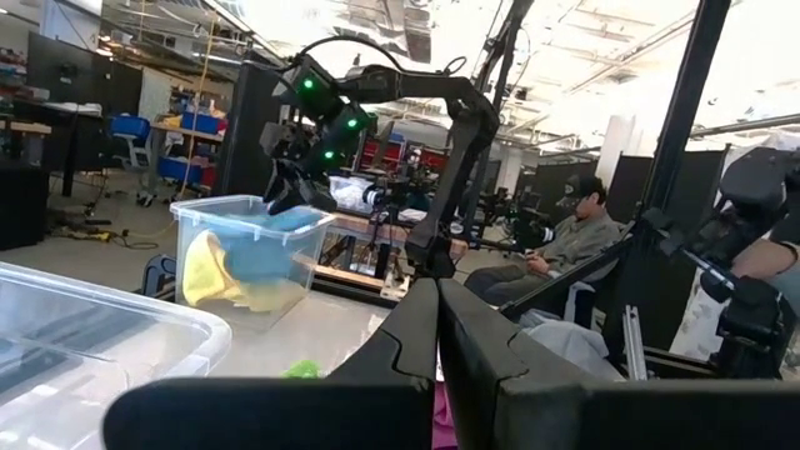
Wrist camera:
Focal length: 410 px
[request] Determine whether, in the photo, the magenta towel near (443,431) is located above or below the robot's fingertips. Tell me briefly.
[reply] In the photo, the magenta towel near (443,431) is below the robot's fingertips.
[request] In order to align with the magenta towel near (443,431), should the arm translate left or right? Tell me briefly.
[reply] The answer is right.
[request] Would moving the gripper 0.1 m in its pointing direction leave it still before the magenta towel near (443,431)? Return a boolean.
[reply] true
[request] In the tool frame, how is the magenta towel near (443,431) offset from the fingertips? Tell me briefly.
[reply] It's 0.031 m right, 0.287 m down and 0.227 m forward.
